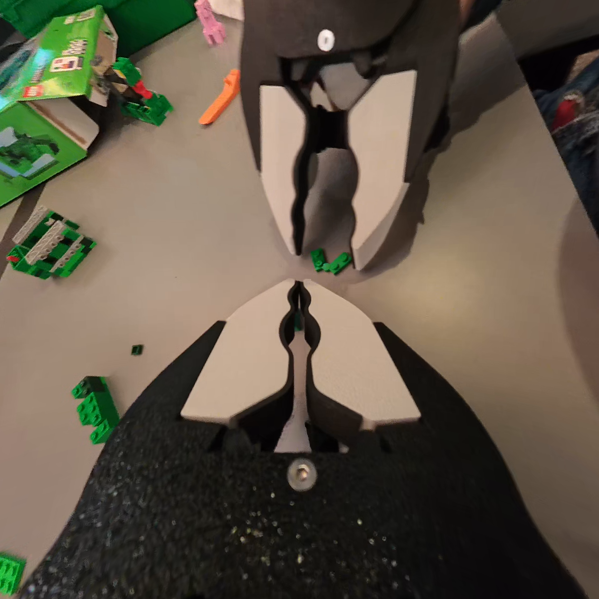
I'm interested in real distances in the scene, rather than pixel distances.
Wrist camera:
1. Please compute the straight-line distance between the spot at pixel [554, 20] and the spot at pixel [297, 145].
About 33.2cm.
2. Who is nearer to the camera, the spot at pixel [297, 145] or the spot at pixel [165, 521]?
The spot at pixel [165, 521].
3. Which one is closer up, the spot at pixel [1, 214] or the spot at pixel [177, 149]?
The spot at pixel [177, 149].
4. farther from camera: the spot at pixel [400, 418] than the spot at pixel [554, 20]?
No.
